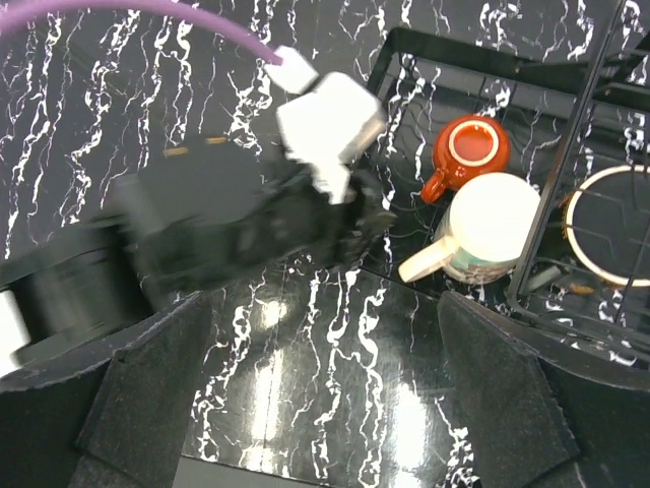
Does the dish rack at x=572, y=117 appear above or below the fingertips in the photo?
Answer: above
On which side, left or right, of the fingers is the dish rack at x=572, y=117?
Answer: right
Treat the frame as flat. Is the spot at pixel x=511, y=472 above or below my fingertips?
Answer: below
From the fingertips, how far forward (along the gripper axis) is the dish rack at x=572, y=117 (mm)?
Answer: 139
